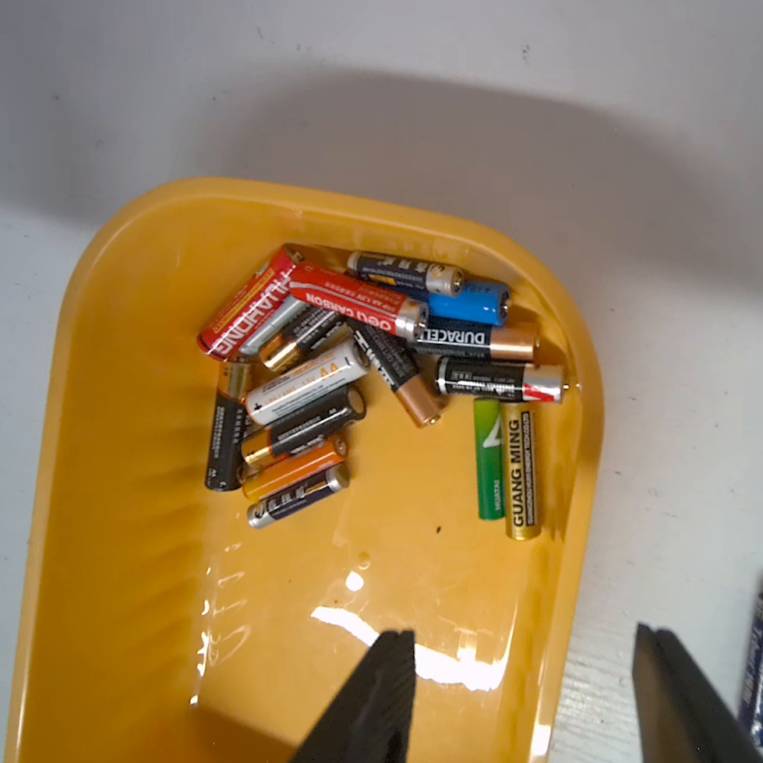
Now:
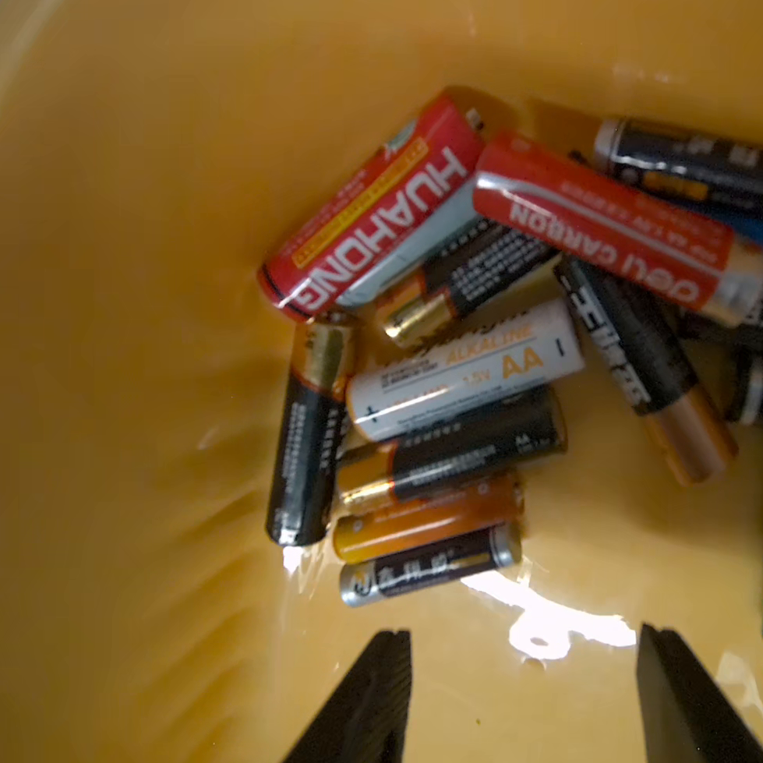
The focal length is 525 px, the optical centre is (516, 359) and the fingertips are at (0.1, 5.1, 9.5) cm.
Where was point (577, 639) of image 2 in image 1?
[380, 529]
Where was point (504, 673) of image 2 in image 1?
[341, 558]
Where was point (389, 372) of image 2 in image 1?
[267, 384]
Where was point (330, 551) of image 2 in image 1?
[241, 495]
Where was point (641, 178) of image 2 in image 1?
[368, 277]
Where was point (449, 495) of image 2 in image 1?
[303, 450]
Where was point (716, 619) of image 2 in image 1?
[451, 506]
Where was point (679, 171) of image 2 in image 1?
[381, 273]
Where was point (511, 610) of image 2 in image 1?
[342, 518]
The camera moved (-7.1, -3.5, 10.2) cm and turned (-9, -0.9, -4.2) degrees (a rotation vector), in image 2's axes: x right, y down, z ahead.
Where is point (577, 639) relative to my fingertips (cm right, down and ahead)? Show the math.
Same point in image 1: (380, 529)
Lens distortion: small
With the camera's turn undone = (380, 529) rotated by (9, 0.9, 4.2) degrees = (385, 432)
Shift in y = 432 - 639 = -207 px
Pixels from centre = 432 - 359 = 73 px
Depth = (focal length * move down - pixels from centre * move ahead) / shift = (525 * (-3.5) - 73 * 10.2) / (-207) = (-1837.5 - 744.6) / (-207) = -2582.1 / (-207) = 12.5 cm
Right of the camera ~ 1.5 cm
Down from the camera ~ 6.2 cm
From the fingertips = (right, down, depth) - fingertips = (1.5, 6.2, 12.5) - (0.1, 5.1, 9.5) = (1.4, 1.1, 3.0) cm
Between the fingers? no
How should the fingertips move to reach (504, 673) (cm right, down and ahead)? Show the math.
Same point in image 1: (341, 558)
Lens distortion: small
With the camera's turn undone = (341, 558) rotated by (9, 0.9, 4.2) degrees = (347, 455)
Shift in y = 455 - 673 = -218 px
Pixels from centre = 455 - 359 = 96 px
Depth = (focal length * move down - pixels from centre * move ahead) / shift = (525 * (-3.5) - 96 * 10.2) / (-218) = (-1837.5 - 979.2) / (-218) = -2816.7 / (-218) = 12.9 cm
Right of the camera ~ -0.3 cm
Down from the camera ~ 7.2 cm
From the fingertips = (right, down, depth) - fingertips = (-0.3, 7.2, 12.9) - (0.1, 5.1, 9.5) = (-0.4, 2.1, 3.4) cm
Between the fingers? no
